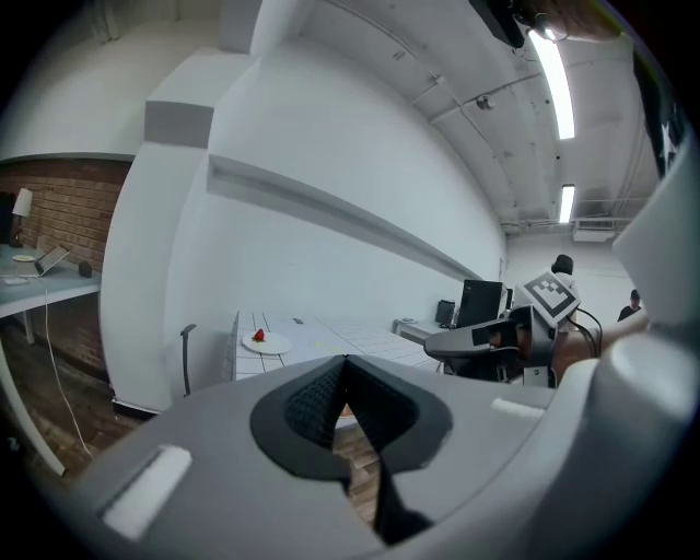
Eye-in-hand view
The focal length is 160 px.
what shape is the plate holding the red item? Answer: round
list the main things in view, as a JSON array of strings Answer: ["gripper jaws", "second gripper with square tag", "white plate with red item", "table with grid lines", "laptop", "lamp", "brick wall", "ceiling lights", "people in background"]
Tell me if the dark monitor located at (478, 301) is beyond 180 centimetres from the camera. Return JSON. Answer: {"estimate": false}
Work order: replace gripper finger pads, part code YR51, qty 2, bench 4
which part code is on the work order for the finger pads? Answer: The part code is YR51.
Tell me: the spot at (300, 273) or the spot at (458, 184), which is nearer the camera? Return JSON. Answer: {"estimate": "spot at (300, 273)"}
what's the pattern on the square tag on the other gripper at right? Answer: black and white blocky fiducial marker
